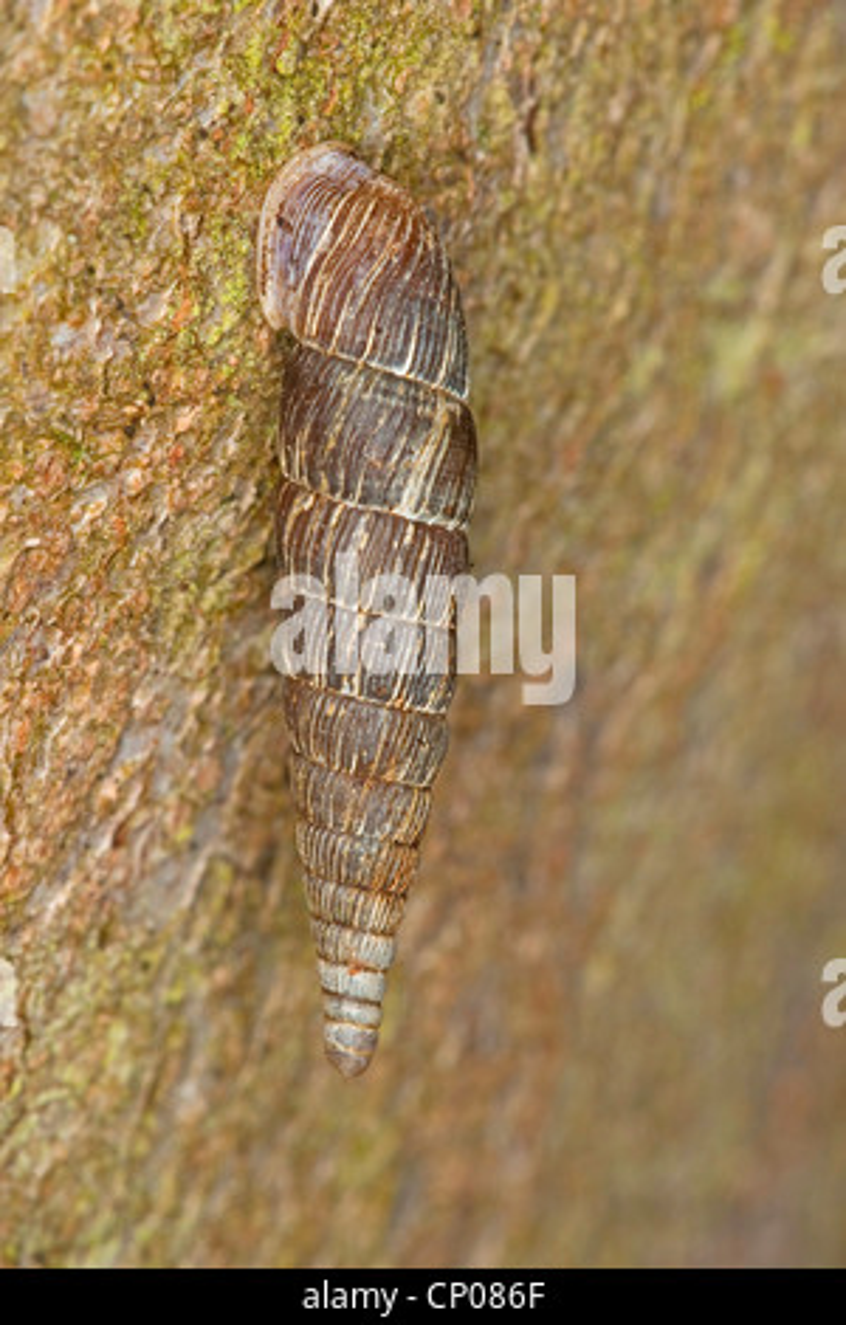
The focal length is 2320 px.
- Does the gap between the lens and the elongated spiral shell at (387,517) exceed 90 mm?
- no
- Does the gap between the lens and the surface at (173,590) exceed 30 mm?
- yes
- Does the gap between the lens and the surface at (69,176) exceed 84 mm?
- no
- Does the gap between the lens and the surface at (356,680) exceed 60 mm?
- no
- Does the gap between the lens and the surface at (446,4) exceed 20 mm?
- yes
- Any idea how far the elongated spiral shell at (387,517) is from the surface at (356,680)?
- ~0.1 in
